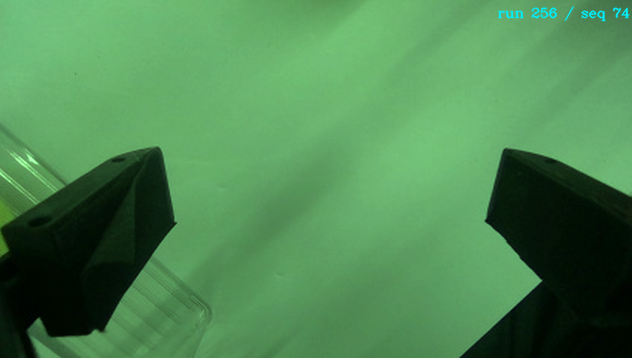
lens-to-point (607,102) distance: 0.181 m
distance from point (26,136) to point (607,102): 0.305 m
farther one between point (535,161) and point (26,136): Point (26,136)
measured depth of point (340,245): 0.174 m
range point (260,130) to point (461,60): 0.112 m
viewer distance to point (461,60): 0.170 m
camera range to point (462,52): 0.169 m
